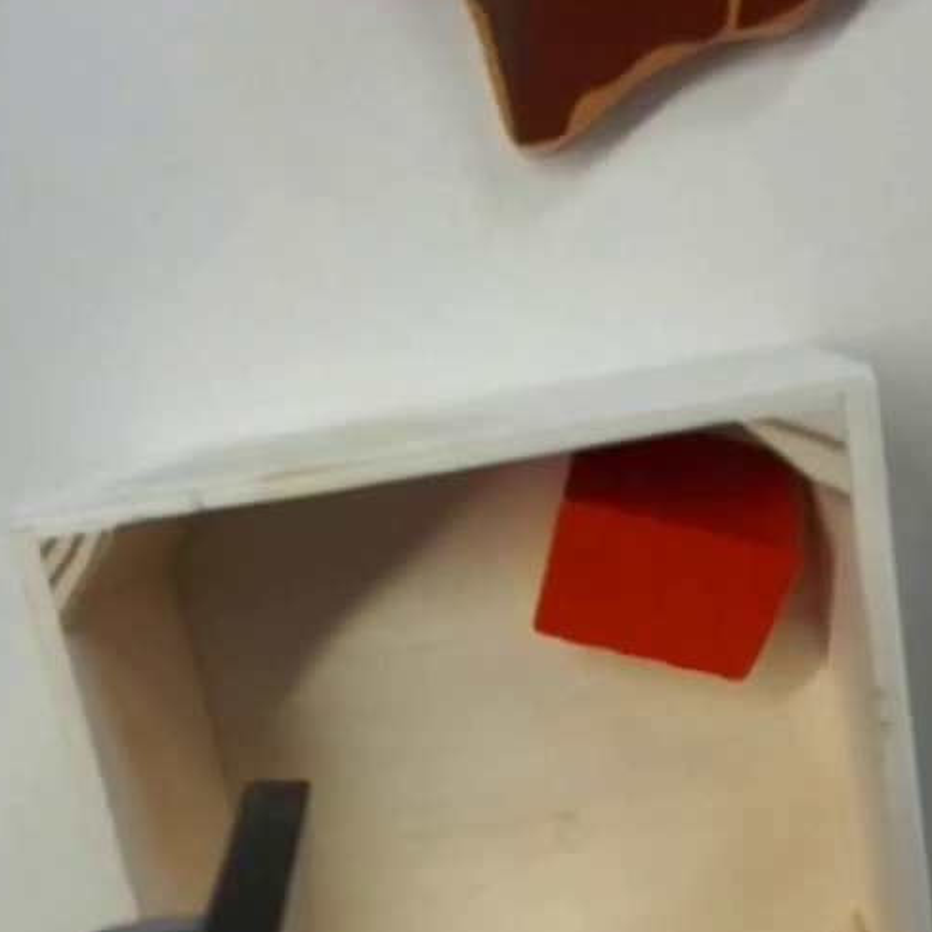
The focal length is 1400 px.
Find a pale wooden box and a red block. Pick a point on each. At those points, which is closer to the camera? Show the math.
Pale wooden box: at (614, 896), depth ≈ 28.8 cm
Red block: at (682, 505), depth ≈ 23.1 cm
Depths: 23.1 < 28.8
Closer to the camera: red block
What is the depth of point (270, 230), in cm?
26.1
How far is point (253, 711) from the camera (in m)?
0.287
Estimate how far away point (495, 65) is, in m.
0.237
